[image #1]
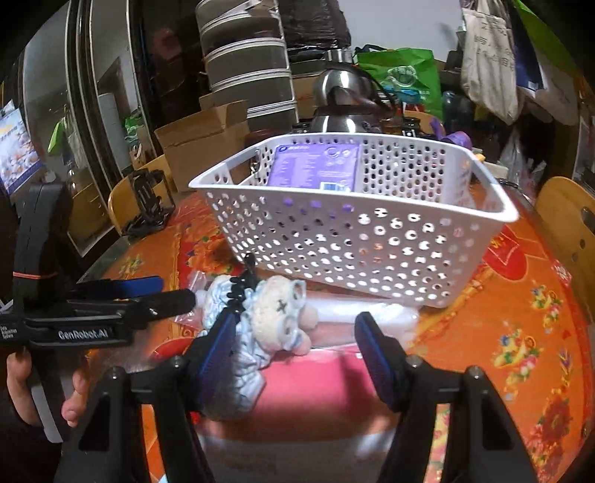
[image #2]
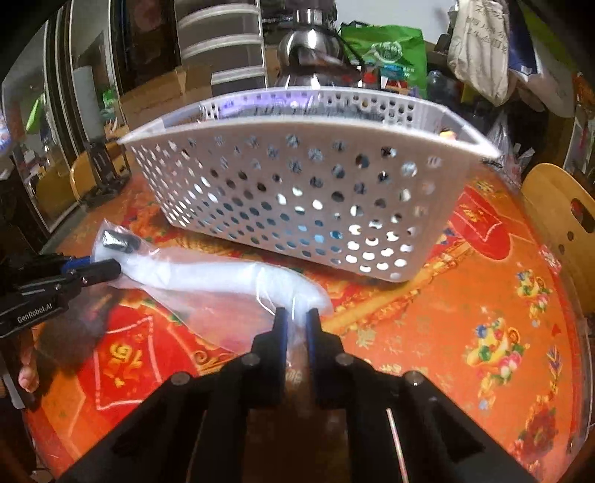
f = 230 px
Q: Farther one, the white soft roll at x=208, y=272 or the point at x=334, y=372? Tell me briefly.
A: It would be the white soft roll at x=208, y=272.
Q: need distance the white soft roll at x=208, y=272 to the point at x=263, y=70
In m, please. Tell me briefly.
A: That's roughly 0.588 metres.
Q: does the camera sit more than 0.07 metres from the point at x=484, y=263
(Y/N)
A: Y
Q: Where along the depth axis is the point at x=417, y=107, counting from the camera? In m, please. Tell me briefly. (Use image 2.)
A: It's roughly 0.197 metres from the lens.
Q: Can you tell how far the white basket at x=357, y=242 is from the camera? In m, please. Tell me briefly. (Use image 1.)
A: Somewhere near 0.166 metres.
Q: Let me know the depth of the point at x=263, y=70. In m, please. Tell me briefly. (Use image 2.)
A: I'd say 0.457 metres.
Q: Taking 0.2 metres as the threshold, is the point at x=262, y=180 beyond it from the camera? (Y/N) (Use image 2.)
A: N
